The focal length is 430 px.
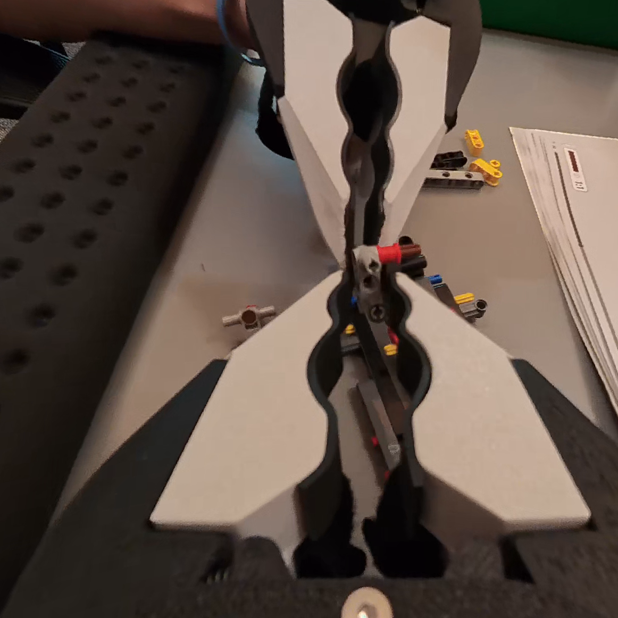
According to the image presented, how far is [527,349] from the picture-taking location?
21.1 centimetres

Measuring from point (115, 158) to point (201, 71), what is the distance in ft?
0.33

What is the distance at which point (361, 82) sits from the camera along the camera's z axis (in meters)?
0.19

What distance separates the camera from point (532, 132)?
0.32 meters

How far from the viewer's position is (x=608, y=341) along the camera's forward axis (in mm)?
202

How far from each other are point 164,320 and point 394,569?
0.15 metres

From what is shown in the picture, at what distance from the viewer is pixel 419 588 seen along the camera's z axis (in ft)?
0.16

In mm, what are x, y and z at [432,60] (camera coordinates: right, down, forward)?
(49, -95, 161)

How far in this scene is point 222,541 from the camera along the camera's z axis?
0.06 meters

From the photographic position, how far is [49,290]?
0.20 meters

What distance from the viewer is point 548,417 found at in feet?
0.24

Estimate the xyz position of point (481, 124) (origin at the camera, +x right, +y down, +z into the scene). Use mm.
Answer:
(138, -145, 321)

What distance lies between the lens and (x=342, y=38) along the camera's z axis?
0.519ft

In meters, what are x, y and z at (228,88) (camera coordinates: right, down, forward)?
(-0.052, -0.157, 0.323)
